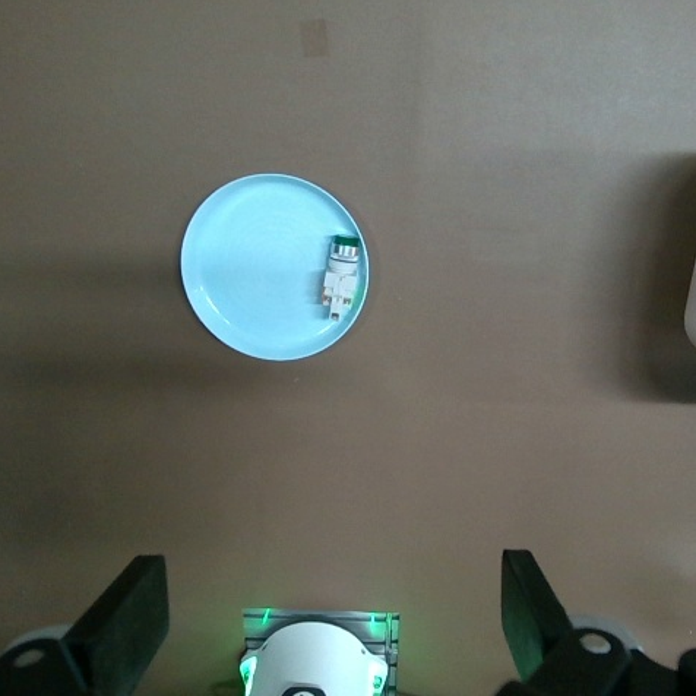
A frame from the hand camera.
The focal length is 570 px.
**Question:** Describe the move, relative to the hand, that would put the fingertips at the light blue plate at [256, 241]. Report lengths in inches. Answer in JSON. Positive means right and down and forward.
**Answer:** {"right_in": -4.2, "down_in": -5.3, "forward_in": 16.2}

